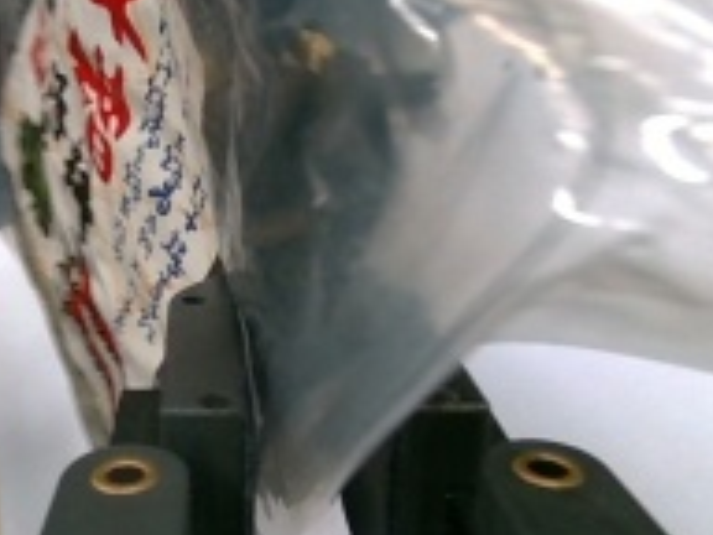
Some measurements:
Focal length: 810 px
[request] Can you tell how far the spot at <462, 261> is from the camera? Tell me briefly.
[reply] Around 3.5 in.
[request] What is the depth value of the spot at <306, 395>? Tell me briefly.
[reply] 3.6 in or so.
[request] Report the depth value at the spot at <202, 365>. Tell me briefly.
[reply] 3.3 in, roughly.
[request] How far back from the lens is the spot at <369, 403>? Tell me briefly.
[reply] 3.4 in, roughly.
[request] Tell me how far into the scene the spot at <414, 183> sits, measured from the camera. Tell me briefly.
[reply] Looks like 3.6 in.
